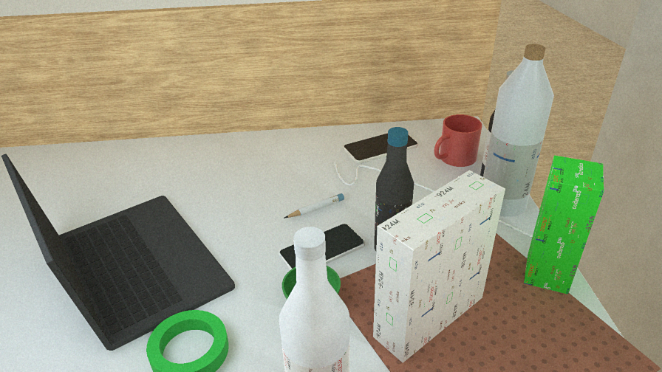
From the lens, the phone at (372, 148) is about 1181 mm away.
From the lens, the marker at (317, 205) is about 1014 mm away.
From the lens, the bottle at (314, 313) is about 536 mm away.
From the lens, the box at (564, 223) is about 765 mm away.
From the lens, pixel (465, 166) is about 1130 mm away.
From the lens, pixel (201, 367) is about 716 mm away.
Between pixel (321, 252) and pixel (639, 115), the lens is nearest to pixel (321, 252).
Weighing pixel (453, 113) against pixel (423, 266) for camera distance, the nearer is pixel (423, 266).
